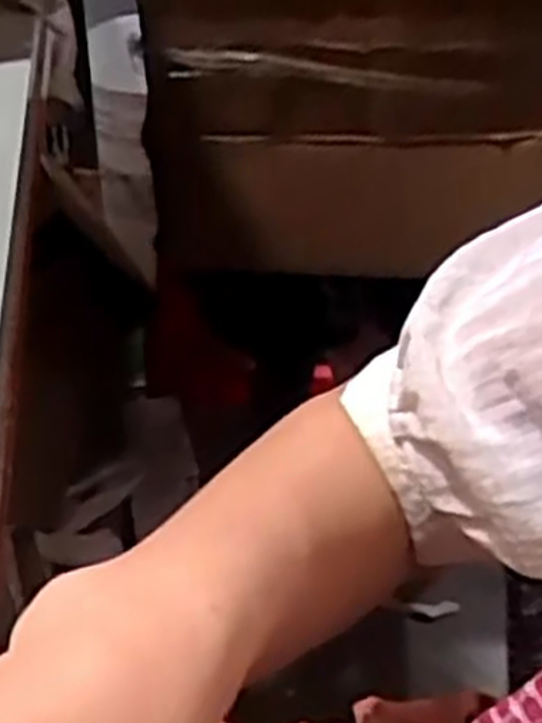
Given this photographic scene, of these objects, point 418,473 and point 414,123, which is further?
point 414,123

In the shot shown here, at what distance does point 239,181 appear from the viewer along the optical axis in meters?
0.852

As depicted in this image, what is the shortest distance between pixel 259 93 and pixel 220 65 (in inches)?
1.35

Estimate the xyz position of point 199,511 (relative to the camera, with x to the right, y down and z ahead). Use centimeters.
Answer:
(-2.3, 4.7, 33.8)

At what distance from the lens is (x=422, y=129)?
0.799 metres

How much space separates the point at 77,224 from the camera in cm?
114.5

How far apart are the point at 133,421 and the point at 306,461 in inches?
41.77

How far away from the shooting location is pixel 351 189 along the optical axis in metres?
0.841

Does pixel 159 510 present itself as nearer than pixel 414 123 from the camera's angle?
No

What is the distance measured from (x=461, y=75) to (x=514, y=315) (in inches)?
18.28

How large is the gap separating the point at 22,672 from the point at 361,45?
612mm

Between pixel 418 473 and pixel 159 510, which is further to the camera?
pixel 159 510

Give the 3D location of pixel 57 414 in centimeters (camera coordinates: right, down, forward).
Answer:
(-26.1, 6.5, 131.6)

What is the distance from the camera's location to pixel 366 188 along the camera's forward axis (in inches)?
33.03

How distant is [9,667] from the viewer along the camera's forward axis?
23.2 cm

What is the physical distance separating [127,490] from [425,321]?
923 mm

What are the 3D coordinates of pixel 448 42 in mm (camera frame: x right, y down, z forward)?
(120, -216, 751)

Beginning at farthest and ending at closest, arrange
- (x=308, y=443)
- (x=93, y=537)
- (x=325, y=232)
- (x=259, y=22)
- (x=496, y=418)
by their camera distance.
(x=93, y=537)
(x=325, y=232)
(x=259, y=22)
(x=308, y=443)
(x=496, y=418)

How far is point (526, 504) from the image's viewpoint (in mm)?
342

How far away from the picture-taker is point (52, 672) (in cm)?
22.7

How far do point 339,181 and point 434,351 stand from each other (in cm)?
48.6

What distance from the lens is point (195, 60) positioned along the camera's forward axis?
2.587ft

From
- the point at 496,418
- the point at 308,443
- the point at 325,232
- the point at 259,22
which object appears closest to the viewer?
the point at 496,418
